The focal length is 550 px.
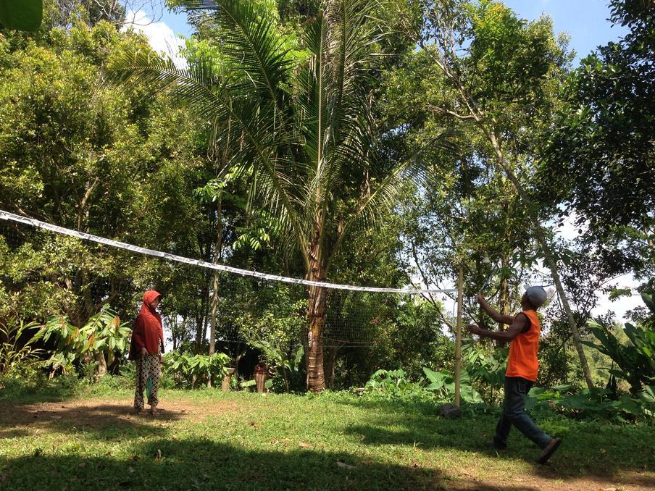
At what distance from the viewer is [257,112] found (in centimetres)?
982

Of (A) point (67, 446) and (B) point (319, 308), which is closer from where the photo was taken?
(A) point (67, 446)

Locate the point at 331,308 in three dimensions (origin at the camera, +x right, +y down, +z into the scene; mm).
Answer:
(91, 1396, 12176)

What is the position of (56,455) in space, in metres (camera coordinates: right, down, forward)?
(-2.13, 1.65, 4.41)

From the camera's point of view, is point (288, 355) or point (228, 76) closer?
point (228, 76)

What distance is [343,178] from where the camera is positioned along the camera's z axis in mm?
10271

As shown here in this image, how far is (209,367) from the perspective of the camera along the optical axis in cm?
1115

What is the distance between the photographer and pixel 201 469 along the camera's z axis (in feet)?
13.4

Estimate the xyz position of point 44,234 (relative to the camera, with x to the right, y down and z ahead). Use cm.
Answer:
(-531, -20, 1052)

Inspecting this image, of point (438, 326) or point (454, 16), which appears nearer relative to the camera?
point (454, 16)

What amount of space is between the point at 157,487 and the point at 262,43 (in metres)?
7.78

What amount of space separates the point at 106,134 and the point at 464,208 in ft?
26.0

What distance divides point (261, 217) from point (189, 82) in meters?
3.25

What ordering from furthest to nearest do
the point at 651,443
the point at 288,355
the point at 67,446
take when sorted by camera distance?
the point at 288,355 → the point at 651,443 → the point at 67,446

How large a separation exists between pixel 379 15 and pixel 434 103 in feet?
7.12

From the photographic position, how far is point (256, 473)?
4.05m

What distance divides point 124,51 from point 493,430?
35.7 feet

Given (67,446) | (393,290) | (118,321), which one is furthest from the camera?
(118,321)

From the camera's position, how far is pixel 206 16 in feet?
31.1

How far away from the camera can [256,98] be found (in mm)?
9946

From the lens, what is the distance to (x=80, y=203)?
36.9 ft

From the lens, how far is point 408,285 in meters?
14.3

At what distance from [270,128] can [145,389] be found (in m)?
4.96
